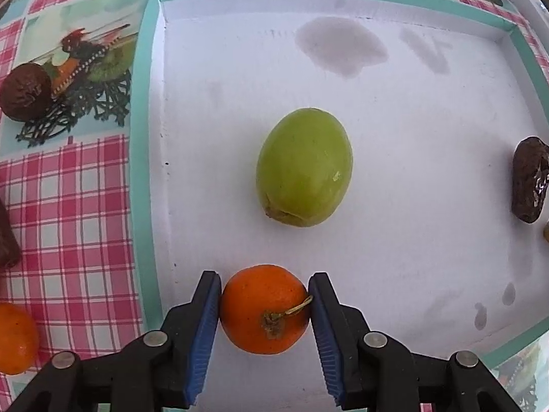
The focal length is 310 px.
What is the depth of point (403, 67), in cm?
17.1
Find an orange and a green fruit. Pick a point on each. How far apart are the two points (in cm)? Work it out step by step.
Orange: at (256, 300), depth ≈ 10.0 cm
Green fruit: at (305, 159), depth ≈ 11.3 cm
Offset across the image ≈ 5.1 cm
Depth offset = 11.3 − 10.0 = 1.3 cm
Straight-line distance = √(offset across the image² + depth offset²) = √(5.1² + 1.3²) = 5.3 cm
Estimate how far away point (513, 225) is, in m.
0.154
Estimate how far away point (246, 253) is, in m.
0.137
